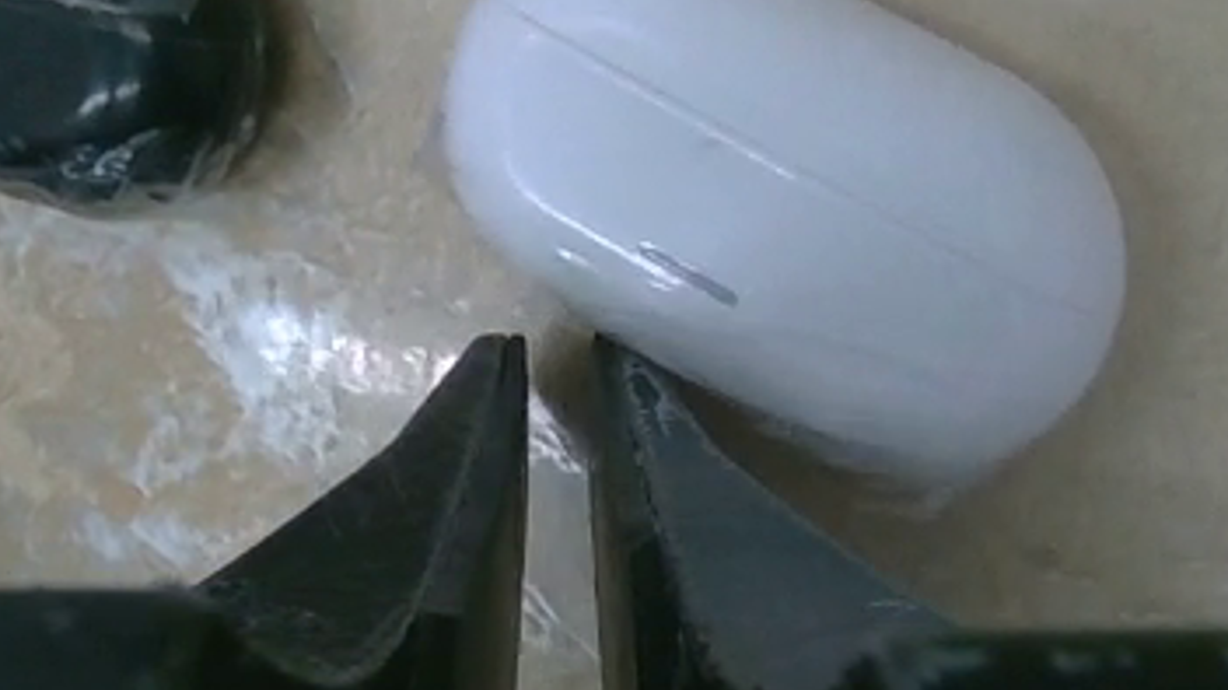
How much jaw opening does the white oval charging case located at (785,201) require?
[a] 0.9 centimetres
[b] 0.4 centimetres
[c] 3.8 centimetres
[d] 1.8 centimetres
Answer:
c
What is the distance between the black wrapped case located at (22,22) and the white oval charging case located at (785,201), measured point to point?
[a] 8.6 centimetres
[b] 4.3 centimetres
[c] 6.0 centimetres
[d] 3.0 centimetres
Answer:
a
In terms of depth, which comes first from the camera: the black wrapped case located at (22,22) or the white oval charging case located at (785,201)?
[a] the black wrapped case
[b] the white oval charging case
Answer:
b
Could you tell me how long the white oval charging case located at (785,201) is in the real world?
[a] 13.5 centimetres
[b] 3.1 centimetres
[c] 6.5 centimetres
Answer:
c
